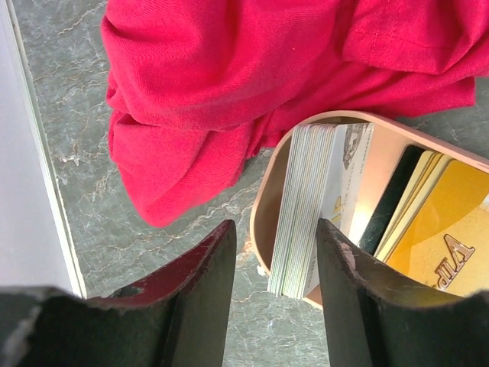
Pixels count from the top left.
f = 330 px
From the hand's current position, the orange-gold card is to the right.
